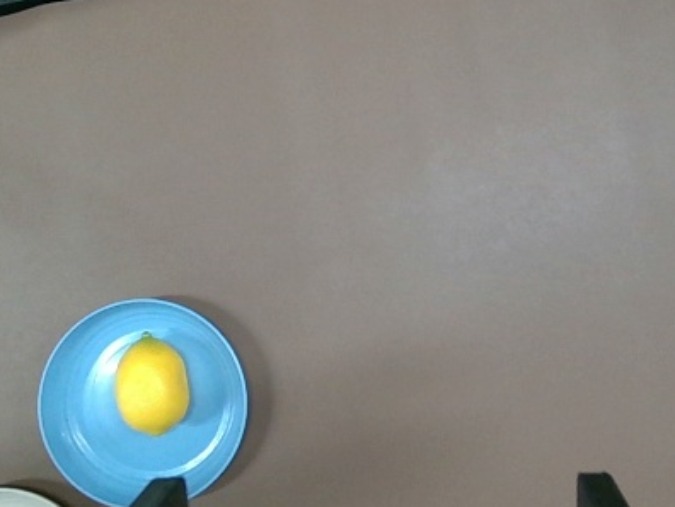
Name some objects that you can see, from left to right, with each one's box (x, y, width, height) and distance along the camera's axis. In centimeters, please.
1. blue plate: [38, 299, 211, 208]; 63.0 cm
2. yellow lemon: [114, 333, 75, 102]; 58.0 cm

